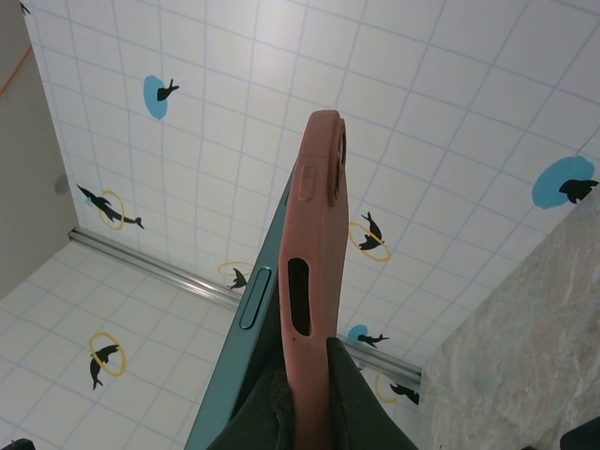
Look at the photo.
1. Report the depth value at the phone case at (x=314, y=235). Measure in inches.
About 3.5 in.
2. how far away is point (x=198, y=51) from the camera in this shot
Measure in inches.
About 22.2 in.
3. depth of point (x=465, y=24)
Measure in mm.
About 436 mm.
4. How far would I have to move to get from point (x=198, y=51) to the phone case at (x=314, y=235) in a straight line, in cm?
About 57.3 cm.
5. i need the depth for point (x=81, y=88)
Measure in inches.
About 26.8 in.
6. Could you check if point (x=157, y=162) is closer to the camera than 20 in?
No.
